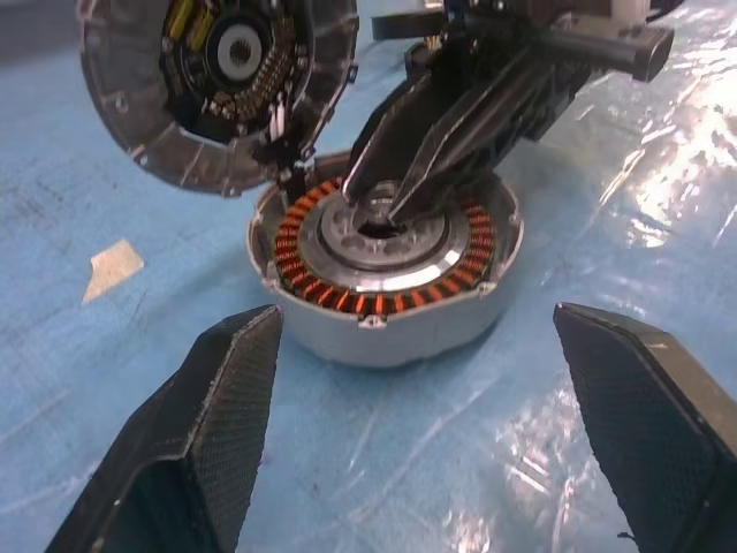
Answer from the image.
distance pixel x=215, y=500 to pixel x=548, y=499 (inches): 4.0
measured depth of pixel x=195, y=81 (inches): 5.4
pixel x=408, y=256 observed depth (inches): 5.9
